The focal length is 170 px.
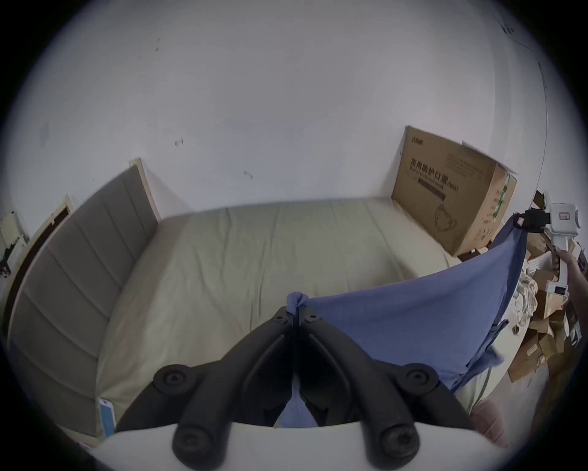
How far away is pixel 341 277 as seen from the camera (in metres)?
0.551

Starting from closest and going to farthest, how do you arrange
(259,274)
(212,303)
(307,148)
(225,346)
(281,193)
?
(225,346)
(212,303)
(259,274)
(307,148)
(281,193)

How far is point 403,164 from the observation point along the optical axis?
91.0 centimetres

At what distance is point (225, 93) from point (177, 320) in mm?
909

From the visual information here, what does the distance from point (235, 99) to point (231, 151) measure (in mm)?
259

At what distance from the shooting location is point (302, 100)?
2.143 feet

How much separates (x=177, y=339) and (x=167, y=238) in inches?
21.02

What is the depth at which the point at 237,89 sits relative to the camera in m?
0.568

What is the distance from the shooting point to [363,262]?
599mm

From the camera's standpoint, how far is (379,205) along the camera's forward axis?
0.954 metres

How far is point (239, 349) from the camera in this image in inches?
2.51

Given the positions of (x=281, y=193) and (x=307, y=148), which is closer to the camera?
(x=307, y=148)

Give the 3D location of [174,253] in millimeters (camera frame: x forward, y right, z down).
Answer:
(627, -512, 72)

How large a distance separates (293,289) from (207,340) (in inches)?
11.48

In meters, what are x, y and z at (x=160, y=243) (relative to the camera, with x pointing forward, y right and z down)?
(0.672, -0.641, 0.035)

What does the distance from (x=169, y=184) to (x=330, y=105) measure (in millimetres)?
925

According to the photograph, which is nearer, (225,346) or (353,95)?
(225,346)

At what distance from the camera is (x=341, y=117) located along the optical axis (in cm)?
72.8

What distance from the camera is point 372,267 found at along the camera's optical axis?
58.2cm

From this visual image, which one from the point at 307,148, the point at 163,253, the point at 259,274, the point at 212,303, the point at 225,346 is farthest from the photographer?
the point at 307,148

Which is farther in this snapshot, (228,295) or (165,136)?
(165,136)

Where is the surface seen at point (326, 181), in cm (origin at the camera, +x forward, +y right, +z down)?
(94.6, 18.5, -31.1)

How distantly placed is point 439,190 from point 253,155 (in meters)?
0.969
